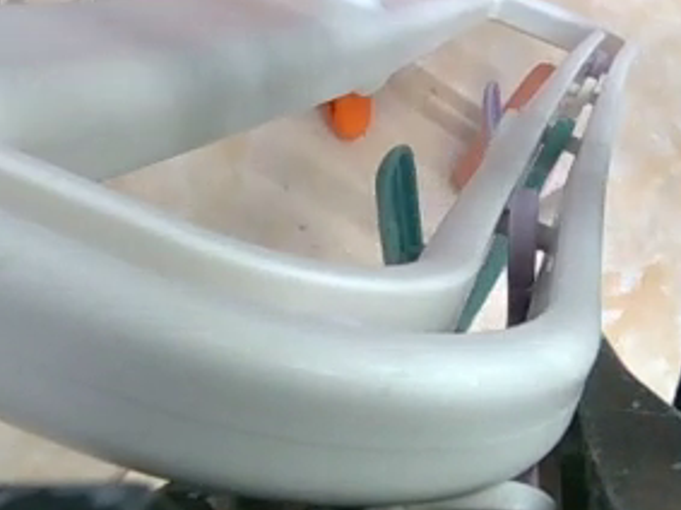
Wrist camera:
Of the point at column 285, row 184 and the point at column 128, row 116, the camera is closer to the point at column 128, row 116.
From the lens, the point at column 44, row 174 is about 0.08 metres away.
The estimated depth of the point at column 224, row 282 from the camera is 0.08 metres.
